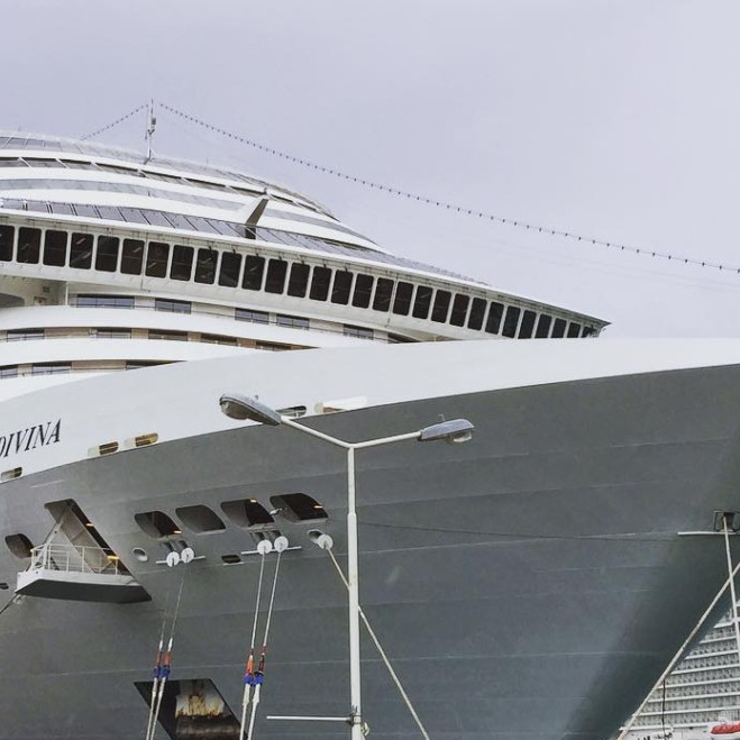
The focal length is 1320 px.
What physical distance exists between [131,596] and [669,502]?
25.2ft

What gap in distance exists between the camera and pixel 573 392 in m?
14.9

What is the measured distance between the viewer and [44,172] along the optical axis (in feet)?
87.3

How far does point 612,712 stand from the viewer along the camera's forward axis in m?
16.4

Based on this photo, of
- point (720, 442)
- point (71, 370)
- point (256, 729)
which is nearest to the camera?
point (720, 442)

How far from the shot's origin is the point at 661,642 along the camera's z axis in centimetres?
1608

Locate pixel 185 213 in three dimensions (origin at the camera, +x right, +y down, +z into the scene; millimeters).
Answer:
(-3398, -2874, 24421)

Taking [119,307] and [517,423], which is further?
[119,307]

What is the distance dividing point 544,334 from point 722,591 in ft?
33.9

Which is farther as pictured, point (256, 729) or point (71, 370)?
point (71, 370)

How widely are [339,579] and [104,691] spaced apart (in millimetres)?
4969

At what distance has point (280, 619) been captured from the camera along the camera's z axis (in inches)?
676

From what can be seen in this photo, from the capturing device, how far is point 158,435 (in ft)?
57.1

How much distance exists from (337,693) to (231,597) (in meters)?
1.89

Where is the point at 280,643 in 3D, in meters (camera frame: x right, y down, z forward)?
(-1.19, 3.63, 17.32)

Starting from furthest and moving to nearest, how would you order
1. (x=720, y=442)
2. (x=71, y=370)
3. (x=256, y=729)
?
(x=71, y=370) > (x=256, y=729) > (x=720, y=442)

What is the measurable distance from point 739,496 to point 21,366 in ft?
39.2

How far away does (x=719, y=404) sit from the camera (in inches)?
580

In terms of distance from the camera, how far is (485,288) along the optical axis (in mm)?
24249

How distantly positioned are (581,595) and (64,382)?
869cm

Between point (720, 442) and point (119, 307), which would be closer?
point (720, 442)

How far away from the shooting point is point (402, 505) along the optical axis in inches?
627

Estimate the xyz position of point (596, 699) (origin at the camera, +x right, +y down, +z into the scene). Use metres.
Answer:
(2.79, 4.04, 16.08)
